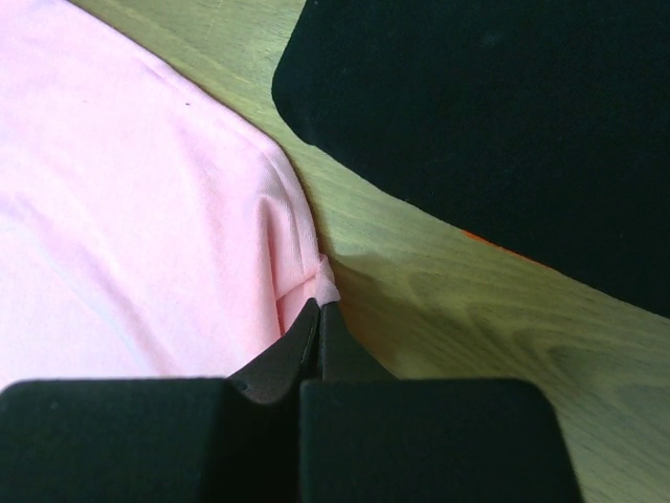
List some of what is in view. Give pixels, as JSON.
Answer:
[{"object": "orange t-shirt", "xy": [474, 235]}]

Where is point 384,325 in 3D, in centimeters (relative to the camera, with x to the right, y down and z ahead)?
(1.8, 2.7, 16.0)

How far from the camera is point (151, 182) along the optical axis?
0.200 meters

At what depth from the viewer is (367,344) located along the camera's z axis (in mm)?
165

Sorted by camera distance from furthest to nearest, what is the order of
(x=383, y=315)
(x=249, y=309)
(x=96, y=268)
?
(x=96, y=268) → (x=249, y=309) → (x=383, y=315)

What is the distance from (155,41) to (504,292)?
0.181m

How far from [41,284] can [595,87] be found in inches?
12.01

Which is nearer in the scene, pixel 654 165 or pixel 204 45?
pixel 654 165

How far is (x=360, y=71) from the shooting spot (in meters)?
0.108

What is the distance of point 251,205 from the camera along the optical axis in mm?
172

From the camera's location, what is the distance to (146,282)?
0.214 meters

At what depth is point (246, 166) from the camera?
6.75 inches

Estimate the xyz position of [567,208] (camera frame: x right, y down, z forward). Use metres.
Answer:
(0.051, -0.010, 0.090)

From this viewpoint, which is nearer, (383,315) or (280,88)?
(280,88)

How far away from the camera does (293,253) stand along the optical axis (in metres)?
0.170

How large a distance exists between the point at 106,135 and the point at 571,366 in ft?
0.748

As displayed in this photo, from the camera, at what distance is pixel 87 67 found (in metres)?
0.203

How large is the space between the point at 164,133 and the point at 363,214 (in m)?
0.104
